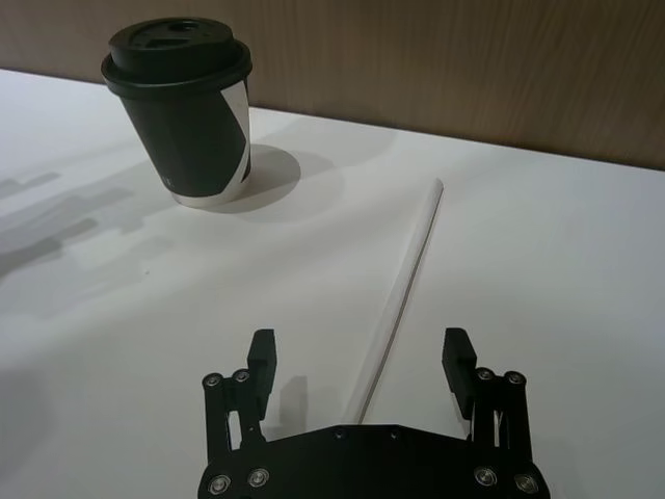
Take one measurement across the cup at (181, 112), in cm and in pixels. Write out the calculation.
Actual size ≈ 7.1 cm
Edge pixels: (127, 112), (247, 112)
Apparent size = 247 - 127 = 120 px
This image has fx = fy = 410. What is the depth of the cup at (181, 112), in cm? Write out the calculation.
Distance = focal length · actual size / apparent size = 410 · 7.1 / 120 = 24.3 cm
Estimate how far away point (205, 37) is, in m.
0.24
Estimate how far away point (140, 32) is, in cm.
25.3
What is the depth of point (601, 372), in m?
0.20
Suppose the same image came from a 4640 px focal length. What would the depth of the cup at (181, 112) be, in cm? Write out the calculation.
Distance = focal length · actual size / apparent size = 4640 · 7.1 / 120 = 274.5 cm
